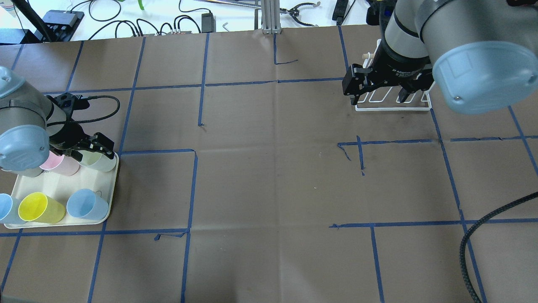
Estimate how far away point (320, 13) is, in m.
1.212
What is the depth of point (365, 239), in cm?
76.4
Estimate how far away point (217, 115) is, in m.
0.943
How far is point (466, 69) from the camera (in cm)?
26.1
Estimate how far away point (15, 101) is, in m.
0.526
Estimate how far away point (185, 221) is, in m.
0.806
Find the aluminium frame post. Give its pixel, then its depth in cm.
(271, 24), 103.2 cm
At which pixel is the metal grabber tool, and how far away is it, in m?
(294, 11), 1.209 m
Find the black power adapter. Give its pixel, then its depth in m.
(208, 20), 1.217 m
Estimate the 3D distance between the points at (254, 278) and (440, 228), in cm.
49.7
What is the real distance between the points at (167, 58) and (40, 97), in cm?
52.4
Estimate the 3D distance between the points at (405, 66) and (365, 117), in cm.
50.0
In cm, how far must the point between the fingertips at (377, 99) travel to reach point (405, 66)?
15.9
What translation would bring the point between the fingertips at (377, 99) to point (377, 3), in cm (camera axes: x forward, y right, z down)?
-11.9, -4.3, -12.9
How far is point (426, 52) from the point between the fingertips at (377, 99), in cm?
18.6
